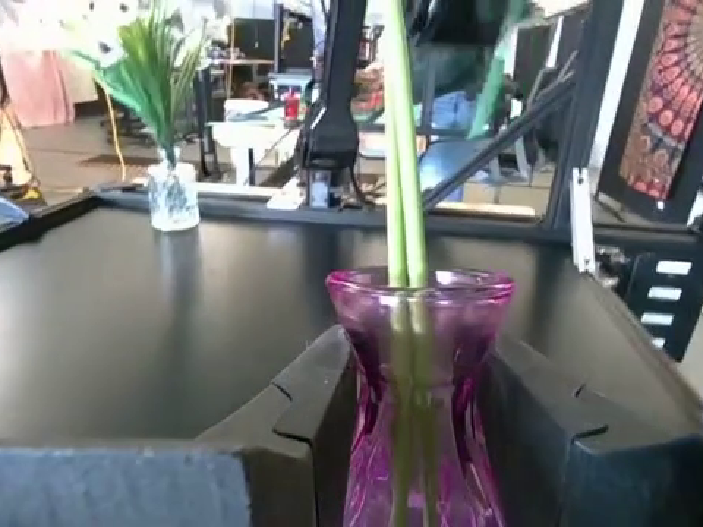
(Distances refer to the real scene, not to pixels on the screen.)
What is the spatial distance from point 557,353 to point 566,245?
316 mm

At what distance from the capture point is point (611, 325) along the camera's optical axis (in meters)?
0.464

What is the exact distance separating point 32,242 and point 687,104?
3.565 m

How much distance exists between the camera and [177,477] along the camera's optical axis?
0.035 meters

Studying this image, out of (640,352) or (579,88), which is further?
(579,88)

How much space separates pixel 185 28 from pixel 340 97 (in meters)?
0.202

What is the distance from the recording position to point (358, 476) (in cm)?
9.2

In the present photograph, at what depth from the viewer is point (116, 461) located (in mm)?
35

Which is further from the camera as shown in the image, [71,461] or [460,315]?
[460,315]

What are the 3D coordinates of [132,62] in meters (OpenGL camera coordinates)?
(-0.252, 0.233, -0.558)

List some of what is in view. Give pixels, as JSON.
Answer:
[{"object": "purple glass vase", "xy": [415, 382]}]

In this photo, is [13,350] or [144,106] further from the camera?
[144,106]

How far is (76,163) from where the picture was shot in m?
4.470

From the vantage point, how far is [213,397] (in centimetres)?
34.6

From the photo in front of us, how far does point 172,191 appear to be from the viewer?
65.8cm

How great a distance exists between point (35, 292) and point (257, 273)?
22.0 cm

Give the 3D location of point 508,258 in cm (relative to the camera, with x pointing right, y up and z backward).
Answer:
(21.1, 0.7, -62.5)

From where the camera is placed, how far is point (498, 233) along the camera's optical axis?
710 mm
